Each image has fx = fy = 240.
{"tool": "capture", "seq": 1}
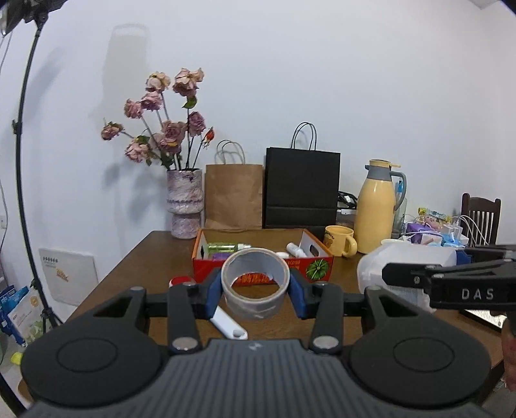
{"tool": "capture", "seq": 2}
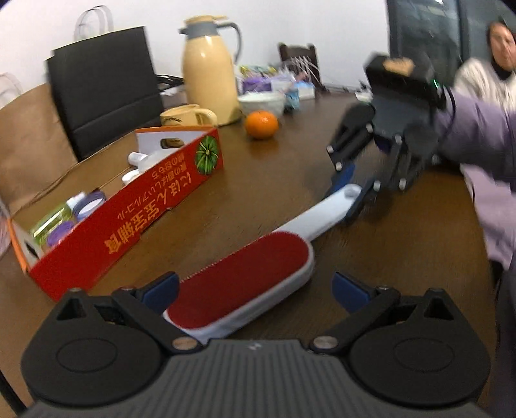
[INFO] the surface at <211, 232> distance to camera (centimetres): 26.0
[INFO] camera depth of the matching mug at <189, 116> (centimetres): 48.5
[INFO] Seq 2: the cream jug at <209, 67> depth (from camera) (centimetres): 50.2
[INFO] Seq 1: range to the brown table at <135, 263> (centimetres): 60.1
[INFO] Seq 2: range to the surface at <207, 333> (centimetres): 14.0
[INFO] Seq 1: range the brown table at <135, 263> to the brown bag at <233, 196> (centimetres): 40.4
